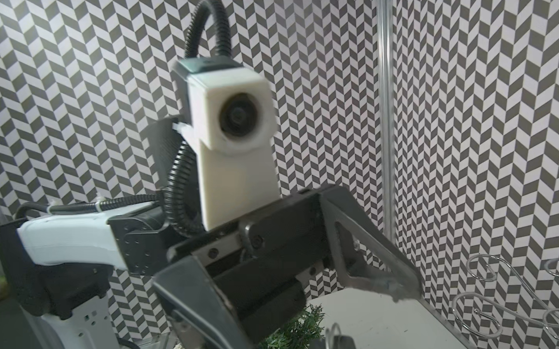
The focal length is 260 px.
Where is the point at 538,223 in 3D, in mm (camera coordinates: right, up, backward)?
(435, -75, -393)

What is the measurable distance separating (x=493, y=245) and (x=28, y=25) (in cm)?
103.2

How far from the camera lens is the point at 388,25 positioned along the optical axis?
71.3cm

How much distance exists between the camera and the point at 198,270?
135mm

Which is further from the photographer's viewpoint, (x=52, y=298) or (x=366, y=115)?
(x=366, y=115)

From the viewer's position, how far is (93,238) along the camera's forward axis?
29.4 centimetres

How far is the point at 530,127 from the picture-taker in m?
0.394

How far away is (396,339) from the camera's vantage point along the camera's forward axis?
638 mm

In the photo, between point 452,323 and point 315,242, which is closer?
point 315,242

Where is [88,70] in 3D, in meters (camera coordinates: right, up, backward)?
(-0.418, 0.211, -0.646)

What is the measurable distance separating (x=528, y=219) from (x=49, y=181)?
102.1 centimetres

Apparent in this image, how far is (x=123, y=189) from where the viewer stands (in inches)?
28.18

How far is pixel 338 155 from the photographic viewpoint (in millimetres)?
804

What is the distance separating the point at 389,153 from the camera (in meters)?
0.788

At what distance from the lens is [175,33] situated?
0.658 metres

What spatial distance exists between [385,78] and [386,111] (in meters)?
0.086

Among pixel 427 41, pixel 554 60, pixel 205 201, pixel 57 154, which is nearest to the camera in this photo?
pixel 205 201

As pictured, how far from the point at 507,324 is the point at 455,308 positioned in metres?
0.142

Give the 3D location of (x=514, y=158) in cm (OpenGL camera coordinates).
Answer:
(41.1, 2.6, -42.4)

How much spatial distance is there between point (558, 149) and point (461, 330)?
0.482 meters

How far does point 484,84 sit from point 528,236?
0.879 ft

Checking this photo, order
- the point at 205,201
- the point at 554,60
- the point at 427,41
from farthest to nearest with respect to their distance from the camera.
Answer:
the point at 427,41
the point at 554,60
the point at 205,201

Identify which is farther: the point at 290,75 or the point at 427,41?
the point at 290,75
